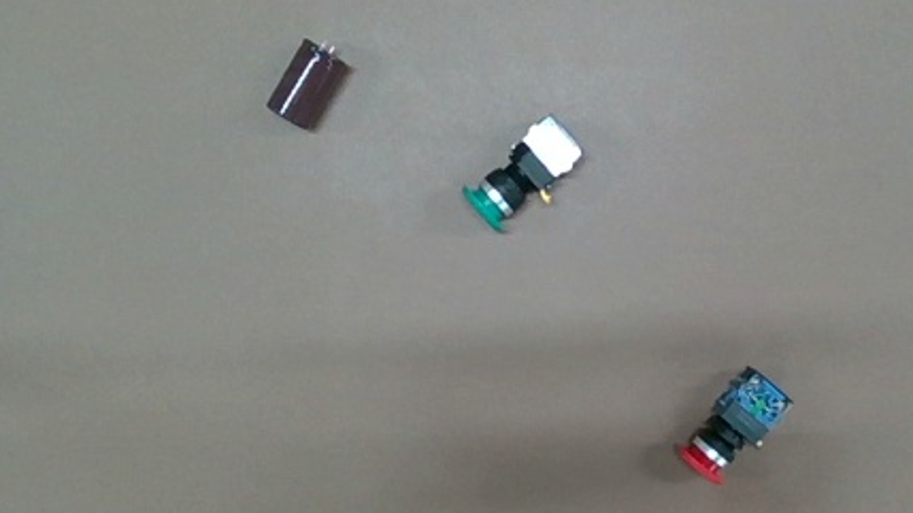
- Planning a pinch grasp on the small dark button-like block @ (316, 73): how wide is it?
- roughly 3.1 cm
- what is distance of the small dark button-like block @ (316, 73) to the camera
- roughly 52.4 cm
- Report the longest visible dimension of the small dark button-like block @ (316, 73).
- roughly 5.3 cm
